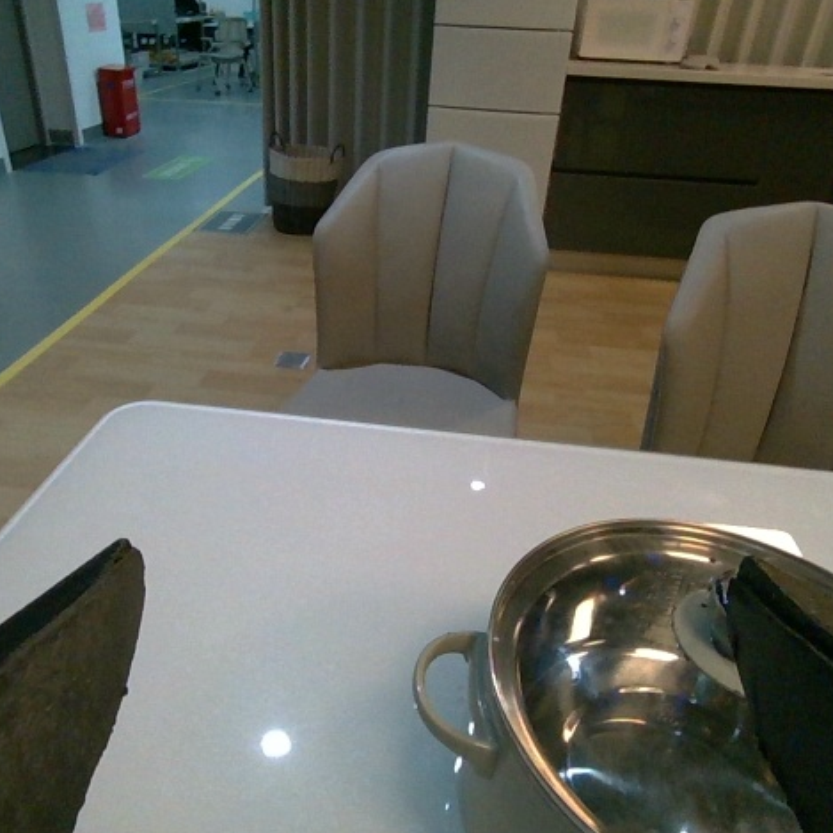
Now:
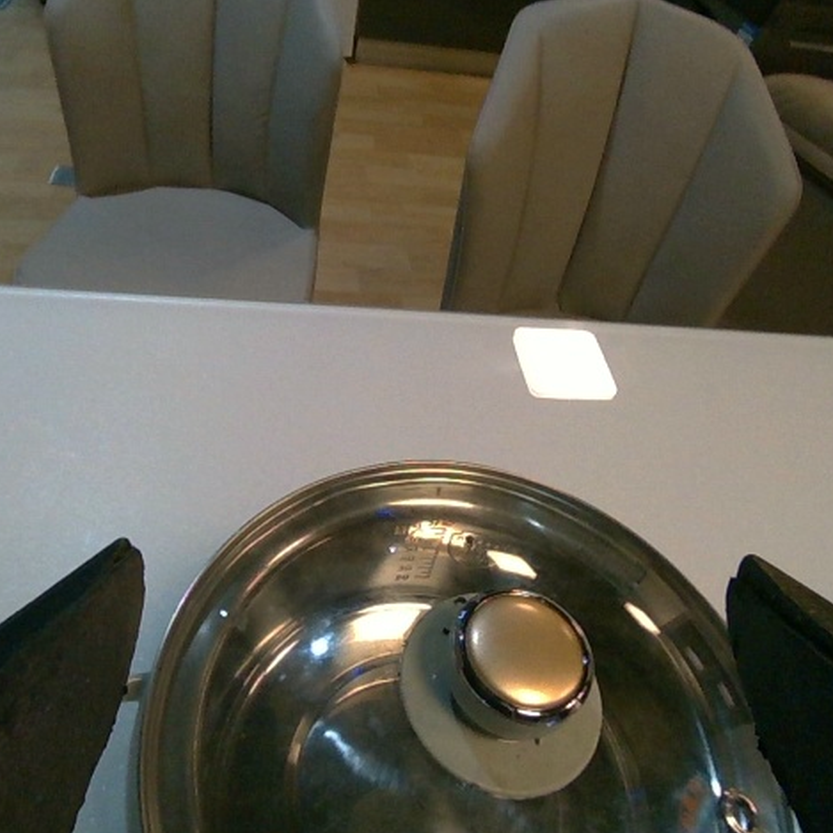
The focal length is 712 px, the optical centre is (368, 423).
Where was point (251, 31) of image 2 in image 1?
[470, 242]
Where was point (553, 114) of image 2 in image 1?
[742, 302]
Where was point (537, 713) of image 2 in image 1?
hidden
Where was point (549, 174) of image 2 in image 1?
[740, 353]
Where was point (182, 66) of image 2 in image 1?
[411, 270]
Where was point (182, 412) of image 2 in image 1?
[440, 514]
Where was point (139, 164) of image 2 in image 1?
[368, 345]
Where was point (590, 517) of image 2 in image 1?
[809, 577]
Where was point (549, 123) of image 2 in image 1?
[739, 309]
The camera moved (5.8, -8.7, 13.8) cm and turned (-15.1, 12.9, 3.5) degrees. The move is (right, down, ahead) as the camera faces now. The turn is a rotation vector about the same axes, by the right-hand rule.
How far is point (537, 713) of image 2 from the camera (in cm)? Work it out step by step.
Match in image 1: hidden, so can't triangulate
Depth by eye: about 20.5 cm
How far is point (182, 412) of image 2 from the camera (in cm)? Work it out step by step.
Match in image 1: (440, 514)
Lens distortion: small
With the camera's turn undone = (440, 514) rotated by (15.1, -12.9, -3.5) degrees = (278, 325)
Shift in x = 278 - 182 = 96 px
Pixels from centre = 278 - 368 = -90 px
Depth = (focal length * move right - pixels from centre * move ahead) / shift = (712 * 5.8 - (-90) * 13.8) / 96 = (4129.6 - (-1242)) / 96 = 5371.6 / 96 = 56.0 cm
